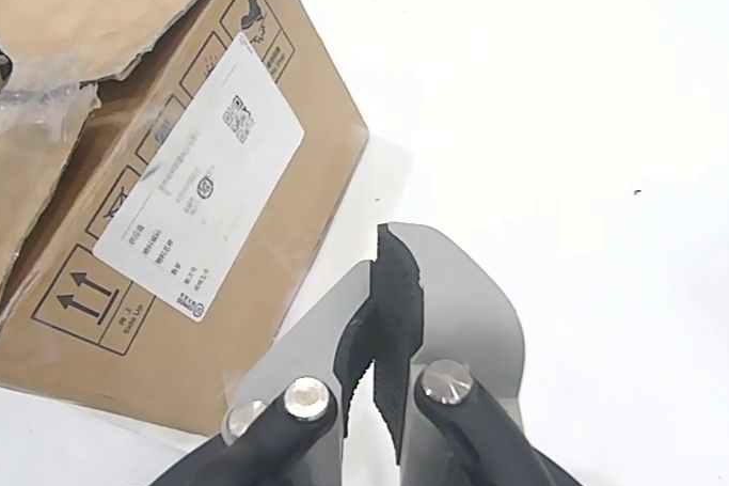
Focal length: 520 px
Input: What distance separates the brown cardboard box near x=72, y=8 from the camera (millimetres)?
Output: 271
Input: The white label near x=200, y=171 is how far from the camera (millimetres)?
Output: 247
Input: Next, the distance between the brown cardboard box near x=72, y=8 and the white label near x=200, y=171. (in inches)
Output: 4.9
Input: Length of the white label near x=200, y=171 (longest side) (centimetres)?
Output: 12.5
